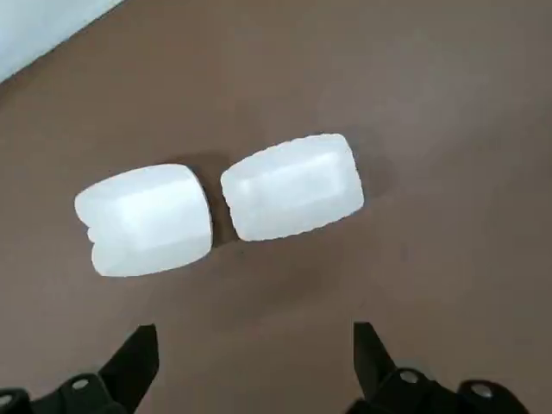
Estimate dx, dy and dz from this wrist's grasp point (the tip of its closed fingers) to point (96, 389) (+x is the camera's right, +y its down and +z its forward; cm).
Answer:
(-4.3, -0.3, -6.2)

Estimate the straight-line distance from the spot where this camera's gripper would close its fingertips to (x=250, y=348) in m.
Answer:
0.272

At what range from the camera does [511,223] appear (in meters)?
0.331

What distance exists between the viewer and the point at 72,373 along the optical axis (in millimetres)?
451

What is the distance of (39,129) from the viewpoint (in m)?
0.406

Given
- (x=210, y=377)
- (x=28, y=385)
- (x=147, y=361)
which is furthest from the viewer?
(x=28, y=385)

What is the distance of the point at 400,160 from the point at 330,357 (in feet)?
0.771

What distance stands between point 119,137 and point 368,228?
11.94 inches

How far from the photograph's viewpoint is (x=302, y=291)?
38.0 centimetres

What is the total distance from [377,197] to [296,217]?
0.303ft

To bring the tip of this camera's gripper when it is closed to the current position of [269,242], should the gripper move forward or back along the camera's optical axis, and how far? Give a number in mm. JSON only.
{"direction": "forward", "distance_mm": 223}

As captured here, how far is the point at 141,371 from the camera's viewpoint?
0.124 metres

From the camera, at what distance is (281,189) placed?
0.321 metres

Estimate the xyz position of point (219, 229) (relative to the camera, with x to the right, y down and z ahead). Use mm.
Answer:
(-67, 25, 388)

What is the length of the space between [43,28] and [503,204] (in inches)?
21.28

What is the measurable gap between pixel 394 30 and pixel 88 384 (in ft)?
1.186

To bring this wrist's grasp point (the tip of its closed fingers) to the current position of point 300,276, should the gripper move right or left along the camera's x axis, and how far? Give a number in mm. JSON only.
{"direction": "right", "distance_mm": 35}

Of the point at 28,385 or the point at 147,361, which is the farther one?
the point at 28,385

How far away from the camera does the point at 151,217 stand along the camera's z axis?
0.365 m

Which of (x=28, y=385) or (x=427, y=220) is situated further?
(x=28, y=385)

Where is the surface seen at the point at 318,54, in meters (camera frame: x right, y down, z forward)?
(0.042, -0.157, 0.339)

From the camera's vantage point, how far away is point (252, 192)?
32.7cm

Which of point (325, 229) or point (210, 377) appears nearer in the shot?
point (325, 229)

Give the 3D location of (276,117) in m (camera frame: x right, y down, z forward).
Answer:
(-0.001, -0.097, 0.356)

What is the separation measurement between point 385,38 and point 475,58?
87 millimetres

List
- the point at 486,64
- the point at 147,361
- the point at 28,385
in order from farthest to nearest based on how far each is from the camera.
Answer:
the point at 28,385, the point at 486,64, the point at 147,361

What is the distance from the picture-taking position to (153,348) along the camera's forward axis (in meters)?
0.136
